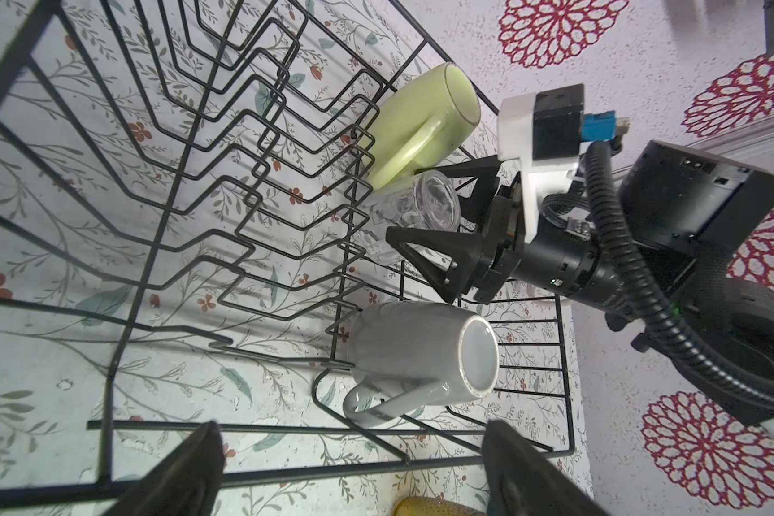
tool tip to the dish rack @ column 240, row 70 ... 29.9 cm
fingers to the yellow-green mug @ column 428, row 116 forward along the gripper's pointing direction ... 22.5 cm
the yellow-green mug @ column 428, row 116 left or right of hand ... right
Up or down in image to aim the fingers at the yellow-green mug @ column 428, row 116 ... up
